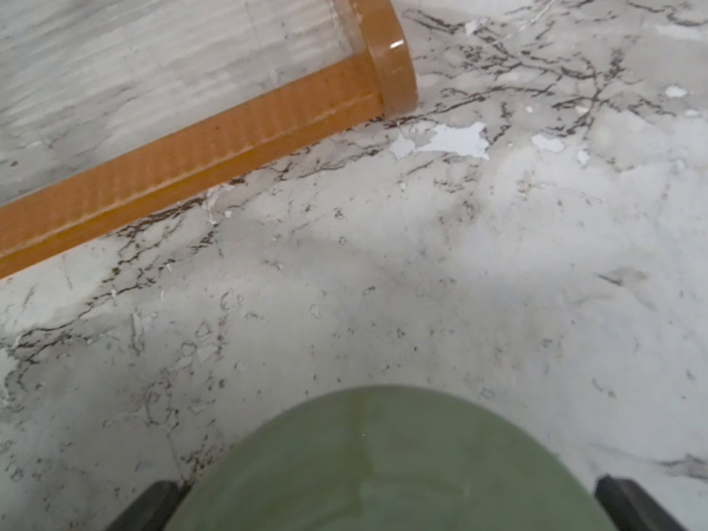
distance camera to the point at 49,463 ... 6.4 in
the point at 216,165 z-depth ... 5.9 in
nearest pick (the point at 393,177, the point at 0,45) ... the point at 393,177
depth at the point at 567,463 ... 5.5 in
